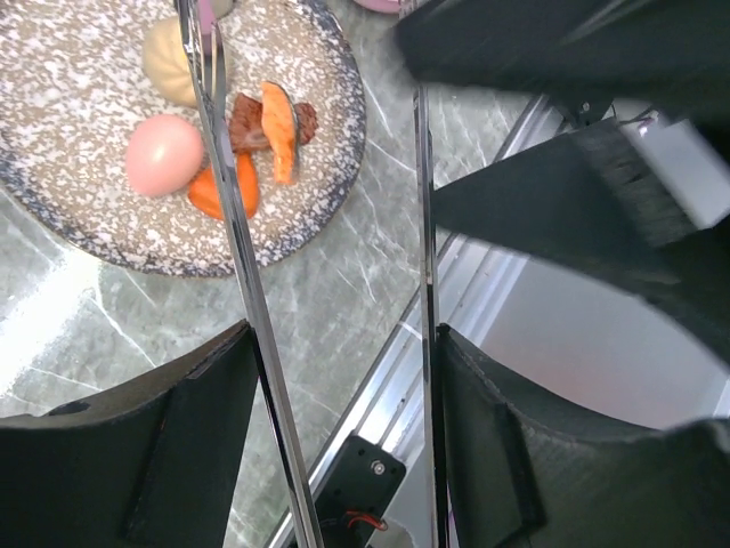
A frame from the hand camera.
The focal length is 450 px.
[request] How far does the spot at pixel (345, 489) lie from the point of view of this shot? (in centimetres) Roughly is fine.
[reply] About 40 centimetres
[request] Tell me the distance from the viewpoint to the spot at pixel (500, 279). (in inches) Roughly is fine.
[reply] About 18 inches
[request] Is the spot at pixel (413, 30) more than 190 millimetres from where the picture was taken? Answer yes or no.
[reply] No
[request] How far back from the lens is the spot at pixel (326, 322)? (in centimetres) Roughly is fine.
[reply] About 40 centimetres
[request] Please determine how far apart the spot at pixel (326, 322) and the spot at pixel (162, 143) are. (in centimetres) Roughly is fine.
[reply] About 19 centimetres
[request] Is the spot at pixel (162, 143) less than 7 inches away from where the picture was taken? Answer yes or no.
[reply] No
